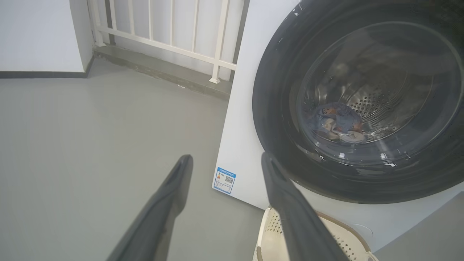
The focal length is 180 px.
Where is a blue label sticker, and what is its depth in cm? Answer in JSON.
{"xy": [224, 178], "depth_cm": 60.5}
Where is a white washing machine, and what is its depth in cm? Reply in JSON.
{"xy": [366, 55], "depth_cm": 34.4}
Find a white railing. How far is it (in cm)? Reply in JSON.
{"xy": [100, 28], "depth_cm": 141.1}
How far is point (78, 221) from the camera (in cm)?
49.3
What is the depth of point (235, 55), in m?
1.24
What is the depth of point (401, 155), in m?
0.39
